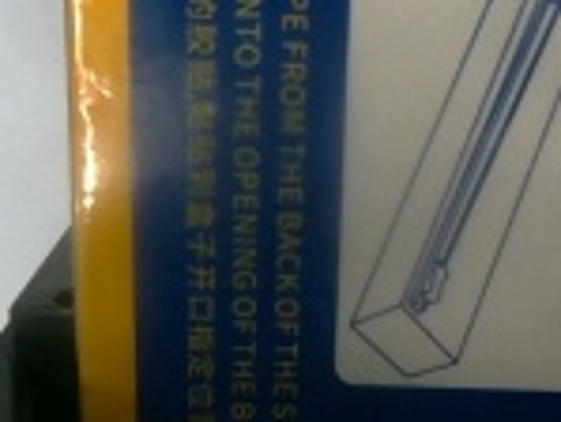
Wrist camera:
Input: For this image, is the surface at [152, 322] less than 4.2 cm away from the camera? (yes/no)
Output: no
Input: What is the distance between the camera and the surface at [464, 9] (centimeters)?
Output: About 6.3 cm.
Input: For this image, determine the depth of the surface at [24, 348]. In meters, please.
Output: Roughly 0.078 m from the viewpoint.
